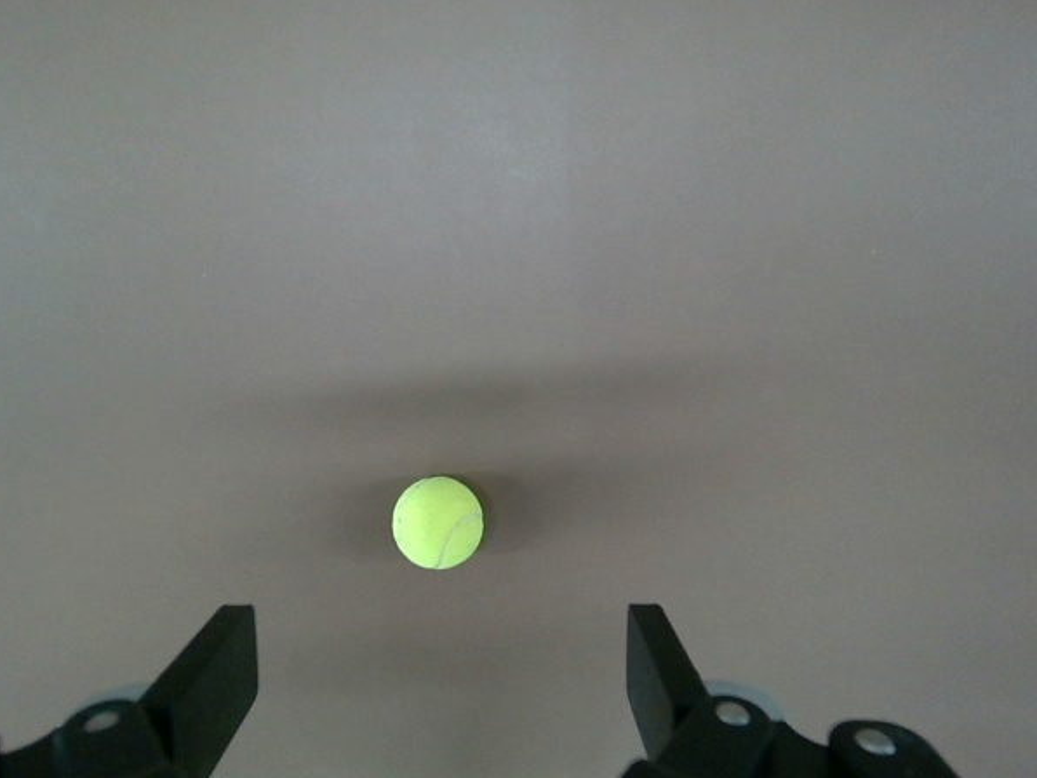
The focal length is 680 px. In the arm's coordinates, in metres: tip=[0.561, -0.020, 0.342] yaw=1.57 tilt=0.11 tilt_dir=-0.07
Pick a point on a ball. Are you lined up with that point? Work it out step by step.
Ball: pixel (439, 523)
Where the gripper would land: (475, 362)
Error right in the picture ~ -0.026 m
Error up in the picture ~ -0.102 m
Picture right, in the arm's axes = (cos(yaw), sin(yaw)) = (cos(1.57), sin(1.57)) = (0.001, 1.000)
Picture up, in the arm's axes = (-sin(yaw), cos(yaw)) = (-1.000, 0.001)
Move = error right * picture right + error up * picture up = -0.026 * (0.001, 1.000) + (-0.102) * (-1.000, 0.001) = (0.102, -0.026) m
Goal = tip + move = (0.561, -0.020) + (0.102, -0.026) = (0.663, -0.046) m
Distance to move = sqrt(0.102**2 + (-0.026)**2) = 0.105 m
Lined up (within 0.02 m)? 0.105 >= 0.02, so no
